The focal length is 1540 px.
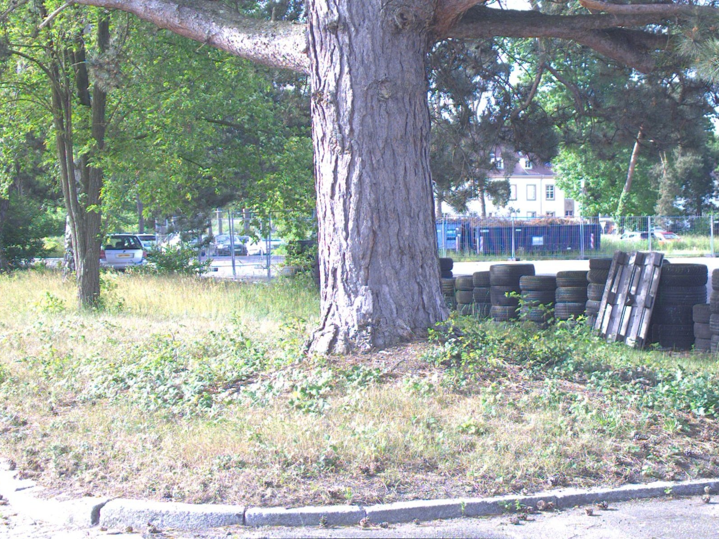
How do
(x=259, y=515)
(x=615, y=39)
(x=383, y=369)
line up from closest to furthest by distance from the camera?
(x=259, y=515) → (x=383, y=369) → (x=615, y=39)

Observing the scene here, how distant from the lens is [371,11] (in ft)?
37.8

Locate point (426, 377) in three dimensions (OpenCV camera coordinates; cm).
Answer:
(47, 76, 1083)

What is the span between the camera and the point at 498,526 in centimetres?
782

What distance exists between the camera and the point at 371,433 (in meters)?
8.83

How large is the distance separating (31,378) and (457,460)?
6357 mm

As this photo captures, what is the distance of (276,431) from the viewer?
913 cm

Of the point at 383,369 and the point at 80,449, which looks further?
the point at 383,369

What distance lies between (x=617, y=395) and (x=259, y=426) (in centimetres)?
242

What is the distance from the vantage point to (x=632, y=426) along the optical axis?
30.6 ft

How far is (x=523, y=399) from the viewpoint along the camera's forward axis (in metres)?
10.1

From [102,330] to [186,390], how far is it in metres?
7.75

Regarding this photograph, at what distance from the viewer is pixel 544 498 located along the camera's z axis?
26.7 feet

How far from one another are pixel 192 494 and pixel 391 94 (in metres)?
4.44

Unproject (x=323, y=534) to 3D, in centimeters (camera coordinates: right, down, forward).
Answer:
(-18, 129, 755)

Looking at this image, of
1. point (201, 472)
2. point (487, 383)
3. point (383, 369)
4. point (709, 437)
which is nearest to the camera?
point (201, 472)

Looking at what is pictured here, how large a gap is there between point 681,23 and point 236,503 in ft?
20.2

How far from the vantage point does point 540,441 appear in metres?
8.91

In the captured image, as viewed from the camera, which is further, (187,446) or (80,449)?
(80,449)

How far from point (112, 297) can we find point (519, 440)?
14422 millimetres

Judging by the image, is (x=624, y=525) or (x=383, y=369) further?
(x=383, y=369)

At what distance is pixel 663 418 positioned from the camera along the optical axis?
30.9 feet

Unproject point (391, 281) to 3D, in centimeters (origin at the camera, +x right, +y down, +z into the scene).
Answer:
(24, 9, 1158)
